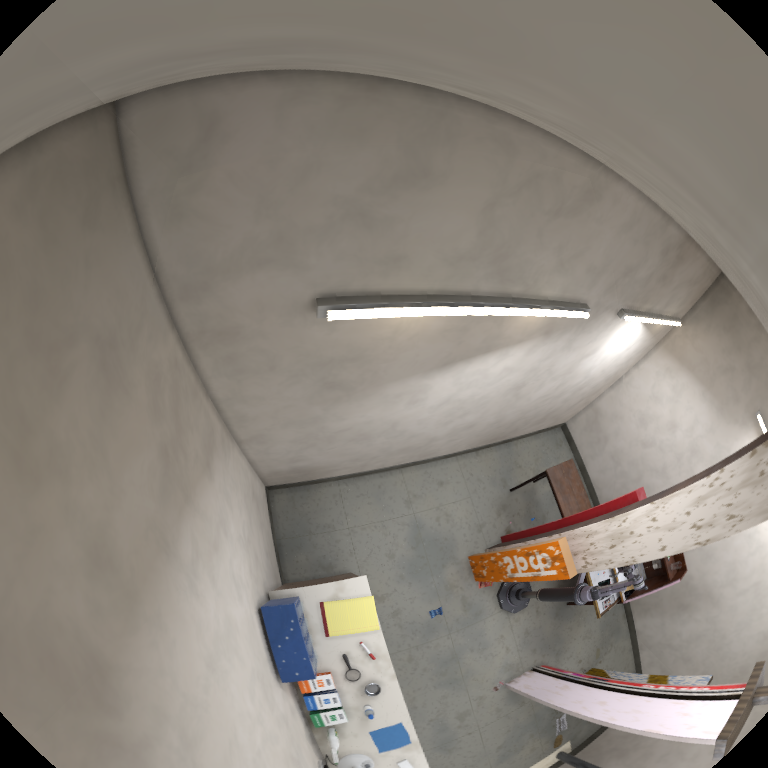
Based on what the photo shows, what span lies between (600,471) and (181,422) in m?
3.711

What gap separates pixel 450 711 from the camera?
56.88 inches

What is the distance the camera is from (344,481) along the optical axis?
2521 millimetres

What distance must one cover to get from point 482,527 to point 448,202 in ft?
8.711

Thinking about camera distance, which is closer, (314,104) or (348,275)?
(314,104)

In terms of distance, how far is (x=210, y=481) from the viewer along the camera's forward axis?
92.4cm

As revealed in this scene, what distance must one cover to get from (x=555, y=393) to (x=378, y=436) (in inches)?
57.01

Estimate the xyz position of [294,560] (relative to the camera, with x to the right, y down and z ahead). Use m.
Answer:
(-0.710, 1.400, 2.064)

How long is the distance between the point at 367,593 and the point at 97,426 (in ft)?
5.108

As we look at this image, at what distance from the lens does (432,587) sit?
6.965ft

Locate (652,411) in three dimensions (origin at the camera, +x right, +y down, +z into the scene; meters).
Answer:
(2.542, 0.260, 2.084)

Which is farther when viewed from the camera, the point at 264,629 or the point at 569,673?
the point at 569,673

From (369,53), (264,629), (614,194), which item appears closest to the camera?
(369,53)

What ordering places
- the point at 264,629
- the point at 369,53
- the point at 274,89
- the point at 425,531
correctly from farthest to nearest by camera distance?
1. the point at 425,531
2. the point at 264,629
3. the point at 274,89
4. the point at 369,53

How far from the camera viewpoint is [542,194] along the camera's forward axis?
0.669m

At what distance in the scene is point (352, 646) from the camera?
120.2cm

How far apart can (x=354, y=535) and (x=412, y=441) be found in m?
0.954

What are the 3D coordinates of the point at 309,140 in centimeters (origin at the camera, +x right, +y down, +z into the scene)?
(-14.9, -48.6, 45.9)

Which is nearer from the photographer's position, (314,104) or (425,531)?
(314,104)

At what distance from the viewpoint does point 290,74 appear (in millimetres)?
326

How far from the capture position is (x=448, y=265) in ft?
2.789

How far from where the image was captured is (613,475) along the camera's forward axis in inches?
100.00

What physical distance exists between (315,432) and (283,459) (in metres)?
0.421
